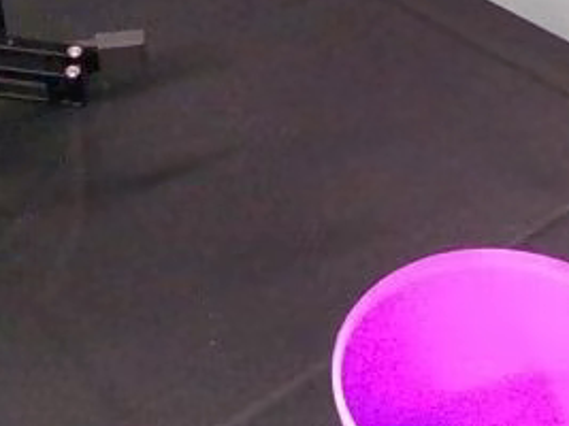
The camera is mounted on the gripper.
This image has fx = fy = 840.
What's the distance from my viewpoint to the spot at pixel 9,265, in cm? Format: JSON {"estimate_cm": 40.5}
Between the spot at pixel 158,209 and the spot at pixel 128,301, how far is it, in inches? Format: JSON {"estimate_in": 2.4}
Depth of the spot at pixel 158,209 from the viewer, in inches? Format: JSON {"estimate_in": 16.8}
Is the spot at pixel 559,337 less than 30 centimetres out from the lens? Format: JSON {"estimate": true}
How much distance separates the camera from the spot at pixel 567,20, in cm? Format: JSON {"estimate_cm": 87.7}
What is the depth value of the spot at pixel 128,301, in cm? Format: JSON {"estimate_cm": 38.0}
